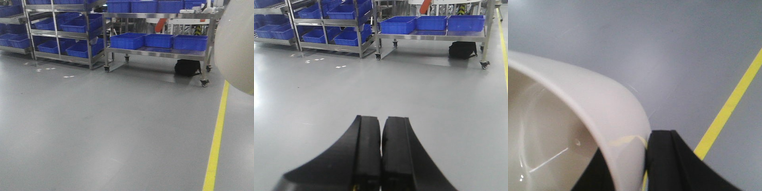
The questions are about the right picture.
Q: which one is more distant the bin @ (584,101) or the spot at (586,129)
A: spot at (586,129)
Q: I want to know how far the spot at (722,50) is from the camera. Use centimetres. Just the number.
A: 151.1
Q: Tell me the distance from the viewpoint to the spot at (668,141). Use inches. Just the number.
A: 4.2
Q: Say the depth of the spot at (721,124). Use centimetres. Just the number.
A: 122.3
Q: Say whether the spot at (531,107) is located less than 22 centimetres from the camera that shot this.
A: yes
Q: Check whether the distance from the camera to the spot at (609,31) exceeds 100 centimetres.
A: yes
